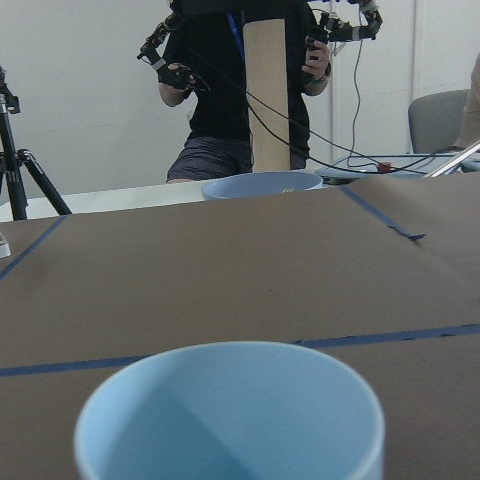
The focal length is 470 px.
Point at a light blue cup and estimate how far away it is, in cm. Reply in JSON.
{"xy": [247, 410], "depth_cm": 19.0}
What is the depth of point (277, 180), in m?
0.842
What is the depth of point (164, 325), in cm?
33.6
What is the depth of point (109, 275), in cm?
44.0
